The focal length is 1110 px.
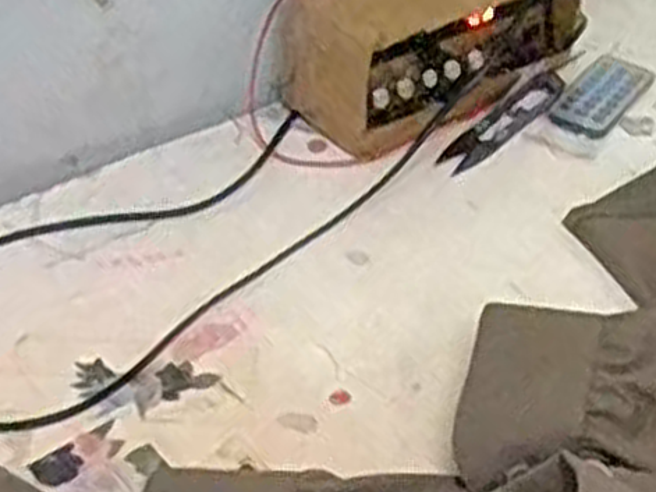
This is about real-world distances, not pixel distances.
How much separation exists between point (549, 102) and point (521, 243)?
132 millimetres

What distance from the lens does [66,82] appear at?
602 millimetres

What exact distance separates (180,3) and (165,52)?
0.03 meters

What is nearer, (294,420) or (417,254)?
(294,420)

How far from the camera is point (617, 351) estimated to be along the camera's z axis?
457mm

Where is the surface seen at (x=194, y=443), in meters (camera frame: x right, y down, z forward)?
(-0.057, 0.086, 0.491)

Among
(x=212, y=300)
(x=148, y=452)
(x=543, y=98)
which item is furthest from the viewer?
(x=543, y=98)

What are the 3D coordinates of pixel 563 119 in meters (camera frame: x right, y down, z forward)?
(0.142, -0.077, 0.661)

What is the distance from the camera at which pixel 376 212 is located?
0.60 meters

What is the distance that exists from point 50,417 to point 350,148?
0.741 ft

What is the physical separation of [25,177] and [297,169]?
0.467 feet

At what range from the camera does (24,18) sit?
1.889 ft

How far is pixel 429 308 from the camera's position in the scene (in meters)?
0.55

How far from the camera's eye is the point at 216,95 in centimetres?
65.4

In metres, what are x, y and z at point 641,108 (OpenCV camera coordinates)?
(0.194, -0.086, 0.677)

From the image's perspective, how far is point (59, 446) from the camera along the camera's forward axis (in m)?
0.49

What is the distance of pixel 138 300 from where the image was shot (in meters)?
0.55

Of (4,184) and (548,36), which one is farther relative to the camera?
(548,36)

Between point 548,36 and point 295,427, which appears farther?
point 548,36

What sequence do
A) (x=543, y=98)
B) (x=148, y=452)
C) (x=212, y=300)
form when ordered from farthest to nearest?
(x=543, y=98)
(x=212, y=300)
(x=148, y=452)

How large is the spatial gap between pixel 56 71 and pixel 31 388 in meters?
0.17

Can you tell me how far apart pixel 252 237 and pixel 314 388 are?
106 mm

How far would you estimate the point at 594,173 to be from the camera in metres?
0.63
